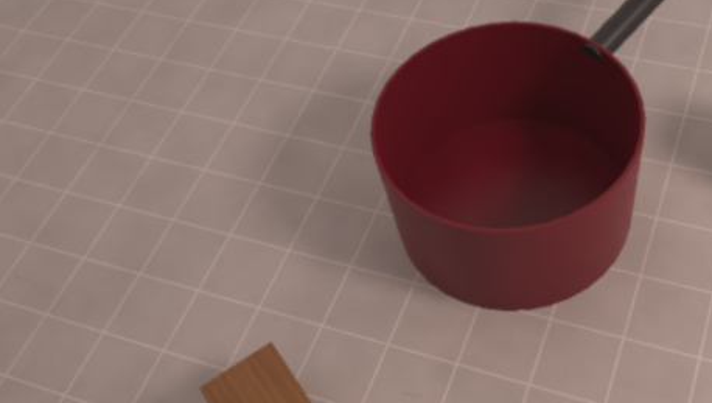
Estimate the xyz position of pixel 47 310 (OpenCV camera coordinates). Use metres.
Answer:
(-0.251, 0.089, 0.763)

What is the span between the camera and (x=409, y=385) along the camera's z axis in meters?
0.658

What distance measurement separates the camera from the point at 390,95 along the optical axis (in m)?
0.689

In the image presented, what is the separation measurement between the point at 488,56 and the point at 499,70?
0.019 meters

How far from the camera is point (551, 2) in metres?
0.864

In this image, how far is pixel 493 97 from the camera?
761mm

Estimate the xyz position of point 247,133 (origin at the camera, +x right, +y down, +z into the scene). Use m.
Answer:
(-0.098, -0.063, 0.837)

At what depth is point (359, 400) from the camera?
2.163 feet

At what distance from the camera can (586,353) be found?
644 millimetres

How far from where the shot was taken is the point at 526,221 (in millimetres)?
717

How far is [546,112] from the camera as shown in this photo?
0.763m

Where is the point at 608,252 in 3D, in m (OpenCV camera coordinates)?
(0.191, 0.039, 0.656)

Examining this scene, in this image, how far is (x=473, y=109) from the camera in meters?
0.769
